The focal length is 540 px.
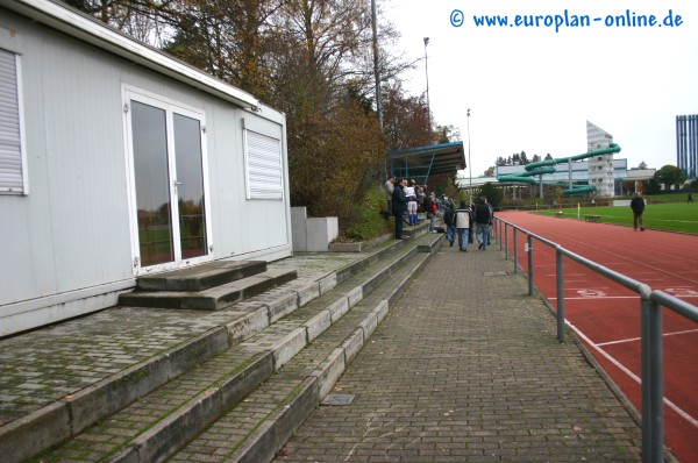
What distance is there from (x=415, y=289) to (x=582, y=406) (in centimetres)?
667

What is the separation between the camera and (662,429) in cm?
301

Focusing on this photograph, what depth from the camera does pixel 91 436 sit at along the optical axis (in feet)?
10.2

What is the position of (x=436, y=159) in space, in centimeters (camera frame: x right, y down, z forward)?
(511, -417, 3164)

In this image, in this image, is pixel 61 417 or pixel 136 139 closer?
pixel 61 417

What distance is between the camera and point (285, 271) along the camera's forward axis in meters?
8.04

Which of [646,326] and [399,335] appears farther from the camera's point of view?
[399,335]

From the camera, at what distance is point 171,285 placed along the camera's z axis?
6.13m

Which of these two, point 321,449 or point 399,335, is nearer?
point 321,449

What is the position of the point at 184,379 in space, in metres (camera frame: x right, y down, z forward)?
(-1.24, 1.12, 4.10)

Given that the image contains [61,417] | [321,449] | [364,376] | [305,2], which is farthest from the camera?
[305,2]

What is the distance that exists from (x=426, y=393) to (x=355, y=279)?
490cm

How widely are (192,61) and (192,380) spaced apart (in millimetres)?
14257

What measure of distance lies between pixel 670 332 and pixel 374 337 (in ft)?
14.4

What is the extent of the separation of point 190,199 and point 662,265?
1217cm

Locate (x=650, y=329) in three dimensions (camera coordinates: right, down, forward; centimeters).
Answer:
(168, 55, 303)

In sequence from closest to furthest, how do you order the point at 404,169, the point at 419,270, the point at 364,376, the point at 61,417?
the point at 61,417 < the point at 364,376 < the point at 419,270 < the point at 404,169

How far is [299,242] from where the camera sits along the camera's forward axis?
1338 cm

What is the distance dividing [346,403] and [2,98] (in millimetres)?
3934

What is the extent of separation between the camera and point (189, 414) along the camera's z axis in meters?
3.45

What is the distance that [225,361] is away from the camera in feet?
14.9

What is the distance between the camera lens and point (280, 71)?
17.9m

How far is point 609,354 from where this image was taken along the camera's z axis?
231 inches
